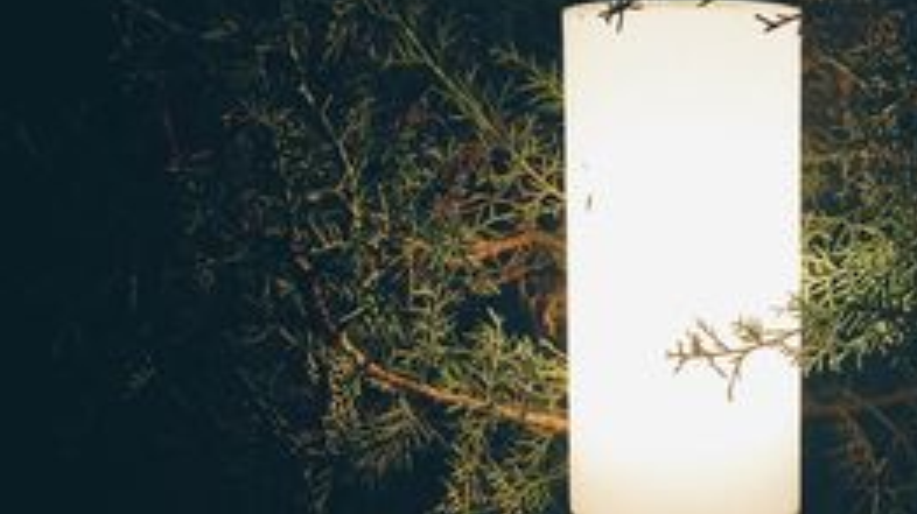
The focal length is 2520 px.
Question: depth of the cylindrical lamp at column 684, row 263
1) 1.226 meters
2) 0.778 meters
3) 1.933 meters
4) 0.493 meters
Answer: 1)

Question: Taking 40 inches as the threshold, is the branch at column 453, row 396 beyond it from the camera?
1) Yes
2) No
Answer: 1)

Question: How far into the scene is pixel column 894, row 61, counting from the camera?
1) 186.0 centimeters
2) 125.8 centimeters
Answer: 2)

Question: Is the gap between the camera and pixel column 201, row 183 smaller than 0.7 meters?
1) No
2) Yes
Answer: 1)

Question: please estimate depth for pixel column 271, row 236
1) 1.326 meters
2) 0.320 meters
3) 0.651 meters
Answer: 1)

